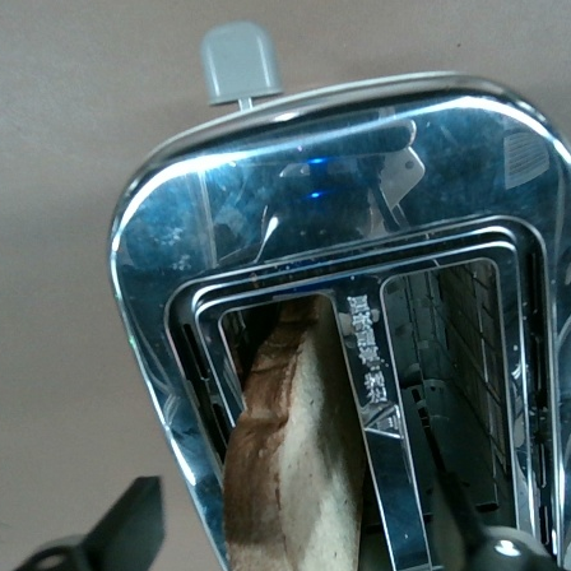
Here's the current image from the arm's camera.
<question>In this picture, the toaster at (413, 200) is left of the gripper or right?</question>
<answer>Right, as far as I can tell.</answer>
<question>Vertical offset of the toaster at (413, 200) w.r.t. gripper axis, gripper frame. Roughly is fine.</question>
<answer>Jog 9 centimeters up.</answer>
